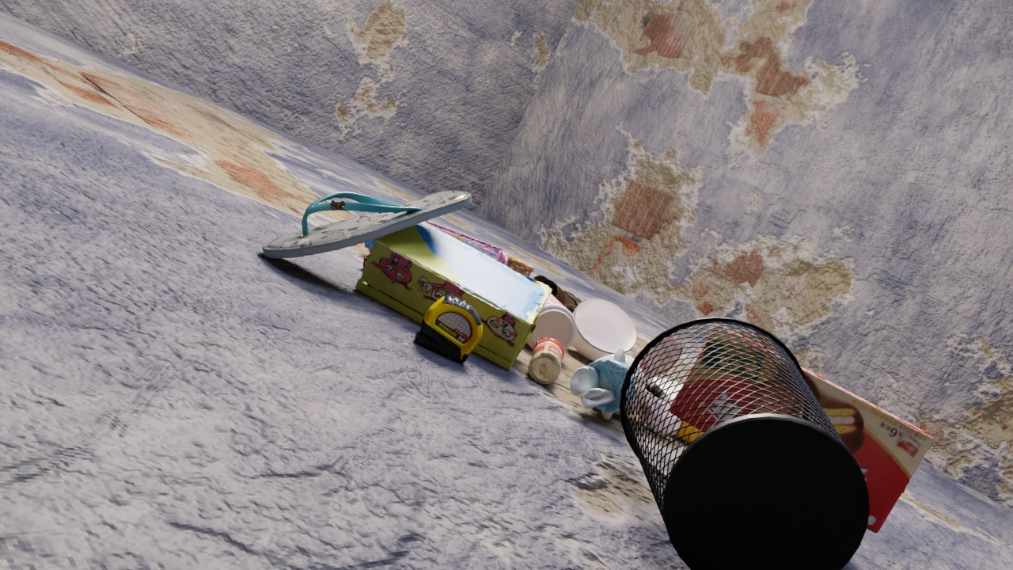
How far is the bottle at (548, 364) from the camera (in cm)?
93.2
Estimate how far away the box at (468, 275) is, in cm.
92.0
